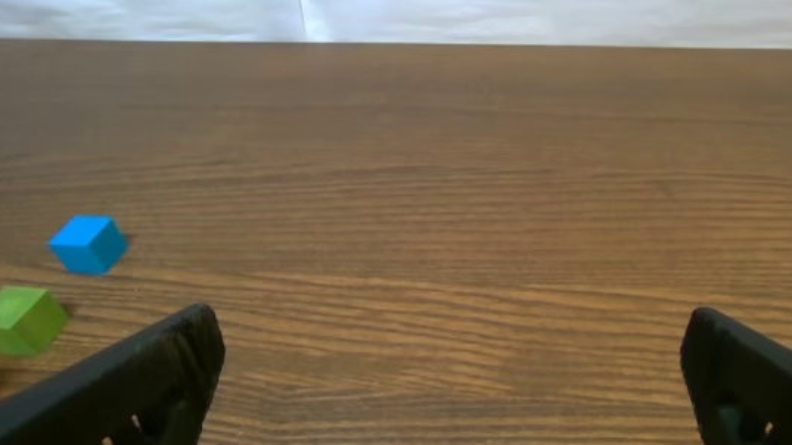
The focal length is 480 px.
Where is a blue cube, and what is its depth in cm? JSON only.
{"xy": [89, 243], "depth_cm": 29.8}
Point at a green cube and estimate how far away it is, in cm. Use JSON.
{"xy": [24, 319], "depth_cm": 25.2}
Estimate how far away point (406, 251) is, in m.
0.326
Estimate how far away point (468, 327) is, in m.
0.277
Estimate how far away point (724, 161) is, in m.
0.400
